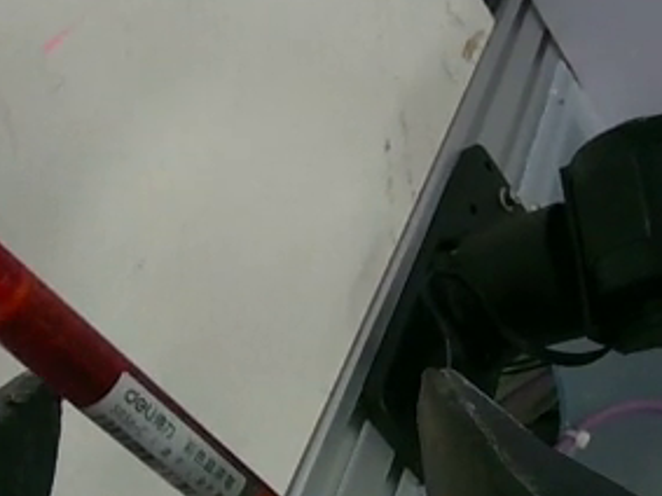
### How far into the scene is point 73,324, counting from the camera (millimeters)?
About 117 millimeters from the camera.

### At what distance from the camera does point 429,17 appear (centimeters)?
Maybe 54.1 centimeters.

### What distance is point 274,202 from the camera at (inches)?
The depth is 14.9 inches.

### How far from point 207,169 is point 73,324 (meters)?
0.238 meters or so.

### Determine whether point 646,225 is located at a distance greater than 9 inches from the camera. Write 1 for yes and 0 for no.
1

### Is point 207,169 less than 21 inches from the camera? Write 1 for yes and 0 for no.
1

